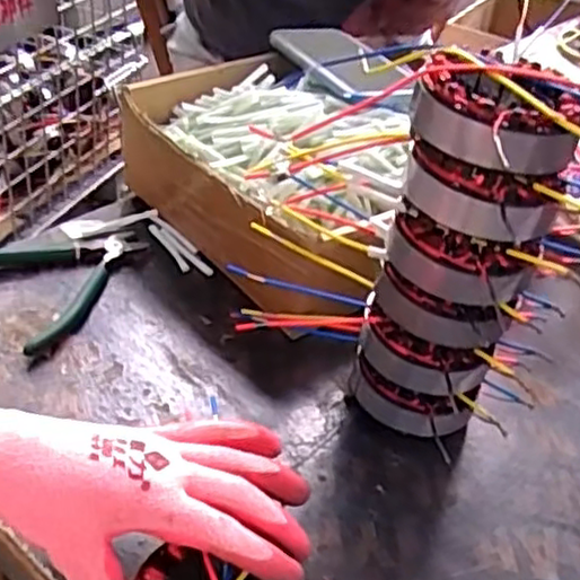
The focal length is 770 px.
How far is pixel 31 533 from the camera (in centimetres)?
35.6

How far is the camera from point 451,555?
44.6 cm

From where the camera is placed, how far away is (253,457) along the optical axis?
1.309 feet

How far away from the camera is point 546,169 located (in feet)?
1.261

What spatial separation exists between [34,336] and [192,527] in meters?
0.225

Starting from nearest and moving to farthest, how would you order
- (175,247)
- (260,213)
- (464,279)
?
(464,279) < (260,213) < (175,247)

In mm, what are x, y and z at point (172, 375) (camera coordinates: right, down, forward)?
(-80, 58, 525)

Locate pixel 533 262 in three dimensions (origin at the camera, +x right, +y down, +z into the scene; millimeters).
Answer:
(132, -15, 420)

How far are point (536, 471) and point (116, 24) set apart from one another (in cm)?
120.7

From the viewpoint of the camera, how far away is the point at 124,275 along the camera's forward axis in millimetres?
596

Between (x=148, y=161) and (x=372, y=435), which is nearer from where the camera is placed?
(x=372, y=435)

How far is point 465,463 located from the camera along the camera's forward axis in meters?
0.501

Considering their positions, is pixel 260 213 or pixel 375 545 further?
pixel 260 213

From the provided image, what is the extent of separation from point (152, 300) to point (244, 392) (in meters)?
0.113

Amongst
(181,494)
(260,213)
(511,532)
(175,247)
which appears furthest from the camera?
(175,247)

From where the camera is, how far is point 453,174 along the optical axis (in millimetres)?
397

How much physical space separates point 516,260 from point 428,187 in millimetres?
63

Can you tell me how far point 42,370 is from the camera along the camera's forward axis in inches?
20.11

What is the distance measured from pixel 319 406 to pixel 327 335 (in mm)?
50

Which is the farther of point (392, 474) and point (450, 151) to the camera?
point (392, 474)

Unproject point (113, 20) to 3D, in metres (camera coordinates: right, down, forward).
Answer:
(-0.319, -0.484, 1.435)

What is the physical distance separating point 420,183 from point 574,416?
0.244 m

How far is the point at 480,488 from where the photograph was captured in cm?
48.9
